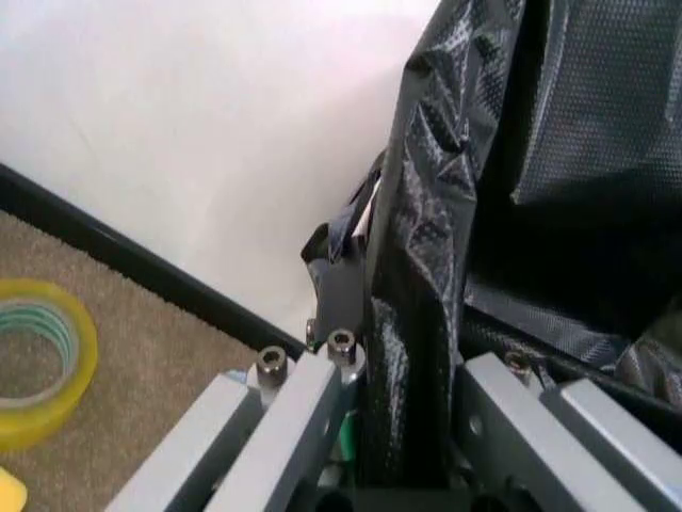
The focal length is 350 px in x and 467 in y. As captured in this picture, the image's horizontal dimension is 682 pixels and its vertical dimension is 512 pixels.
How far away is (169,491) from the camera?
6.0 cm

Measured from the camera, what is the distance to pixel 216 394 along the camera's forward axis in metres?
0.079

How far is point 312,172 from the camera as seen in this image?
0.394m

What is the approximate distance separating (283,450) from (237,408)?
0.052ft

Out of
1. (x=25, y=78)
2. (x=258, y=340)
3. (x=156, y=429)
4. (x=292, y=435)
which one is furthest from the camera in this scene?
(x=258, y=340)

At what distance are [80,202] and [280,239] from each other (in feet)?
0.774

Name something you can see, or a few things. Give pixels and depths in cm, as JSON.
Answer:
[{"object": "yellow tape roll", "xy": [37, 357], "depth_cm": 36.1}]

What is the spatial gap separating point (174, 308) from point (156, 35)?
281 millimetres

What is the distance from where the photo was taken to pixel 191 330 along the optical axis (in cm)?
49.3

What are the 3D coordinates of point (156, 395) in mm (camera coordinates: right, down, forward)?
(-229, 128, 428)

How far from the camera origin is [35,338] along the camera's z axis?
0.366 meters

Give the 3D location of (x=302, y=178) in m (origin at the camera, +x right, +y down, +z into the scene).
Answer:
(-0.043, -0.069, 0.398)

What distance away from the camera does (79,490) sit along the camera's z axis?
341 mm

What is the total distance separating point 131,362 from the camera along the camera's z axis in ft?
1.393

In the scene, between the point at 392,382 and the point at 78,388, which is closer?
the point at 392,382

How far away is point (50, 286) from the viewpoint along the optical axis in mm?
362

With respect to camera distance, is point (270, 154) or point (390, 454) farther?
point (270, 154)

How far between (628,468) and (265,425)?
0.232ft
